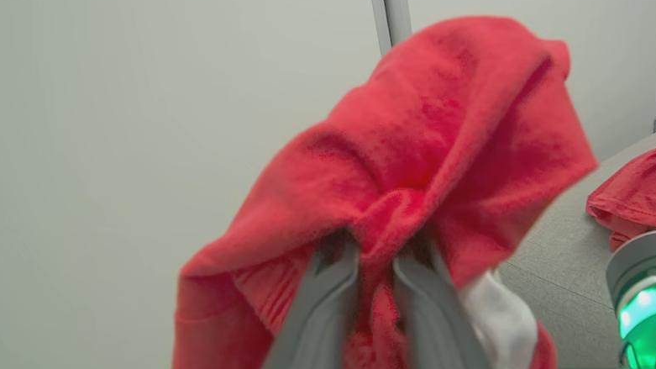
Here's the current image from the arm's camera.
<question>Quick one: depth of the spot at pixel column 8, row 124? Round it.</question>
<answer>52 centimeters</answer>
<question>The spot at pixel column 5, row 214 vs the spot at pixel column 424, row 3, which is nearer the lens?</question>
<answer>The spot at pixel column 5, row 214</answer>
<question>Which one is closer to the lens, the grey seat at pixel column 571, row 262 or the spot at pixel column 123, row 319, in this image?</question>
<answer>The grey seat at pixel column 571, row 262</answer>
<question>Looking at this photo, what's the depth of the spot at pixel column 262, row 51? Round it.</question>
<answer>64 centimeters</answer>
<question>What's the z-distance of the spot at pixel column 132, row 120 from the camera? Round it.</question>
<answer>58 centimeters</answer>
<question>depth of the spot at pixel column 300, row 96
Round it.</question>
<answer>68 centimeters</answer>
